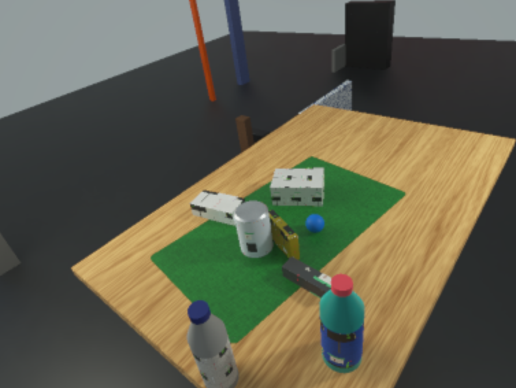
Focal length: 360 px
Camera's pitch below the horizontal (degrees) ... 35°
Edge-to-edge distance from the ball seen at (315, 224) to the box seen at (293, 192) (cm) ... 7.1 centimeters
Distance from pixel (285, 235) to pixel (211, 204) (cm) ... 25.0 centimeters
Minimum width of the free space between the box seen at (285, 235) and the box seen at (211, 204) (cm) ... 9.8 centimeters
